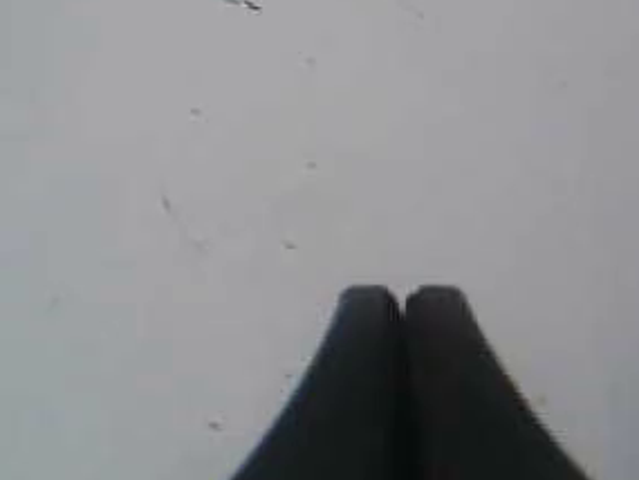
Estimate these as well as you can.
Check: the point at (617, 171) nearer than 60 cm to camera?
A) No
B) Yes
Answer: B
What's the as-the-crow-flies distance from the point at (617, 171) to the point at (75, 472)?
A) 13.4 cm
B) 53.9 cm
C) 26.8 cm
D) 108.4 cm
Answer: A
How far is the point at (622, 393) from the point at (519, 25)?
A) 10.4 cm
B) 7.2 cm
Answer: A
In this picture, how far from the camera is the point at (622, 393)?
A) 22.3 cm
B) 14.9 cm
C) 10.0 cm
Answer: A
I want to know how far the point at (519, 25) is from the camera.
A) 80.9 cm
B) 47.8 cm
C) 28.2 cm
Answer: C
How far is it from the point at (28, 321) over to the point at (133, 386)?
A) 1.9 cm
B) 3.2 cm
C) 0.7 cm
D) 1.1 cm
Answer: B
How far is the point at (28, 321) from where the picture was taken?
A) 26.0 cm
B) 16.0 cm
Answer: A
